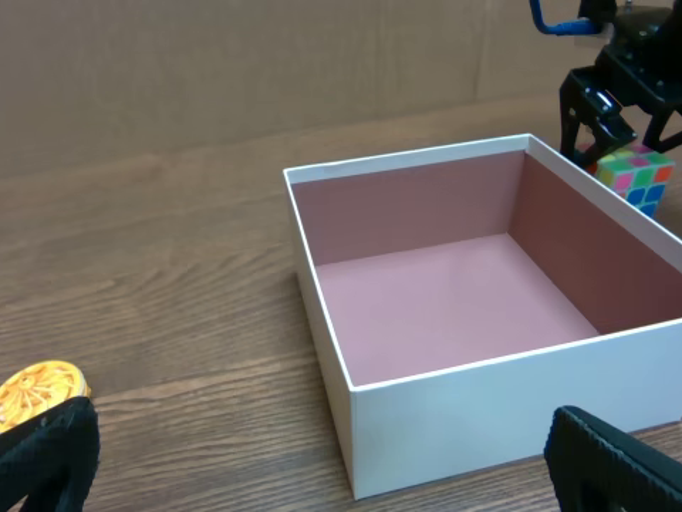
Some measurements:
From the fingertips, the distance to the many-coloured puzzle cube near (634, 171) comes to 380 millimeters.
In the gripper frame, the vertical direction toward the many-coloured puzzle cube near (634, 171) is down.
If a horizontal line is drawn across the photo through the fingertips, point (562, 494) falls below it.
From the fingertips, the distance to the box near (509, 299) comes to 275 millimeters.
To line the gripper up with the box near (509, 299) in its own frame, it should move 134 millimeters to the right and 102 millimeters down.
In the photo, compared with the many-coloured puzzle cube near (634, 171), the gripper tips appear lower.
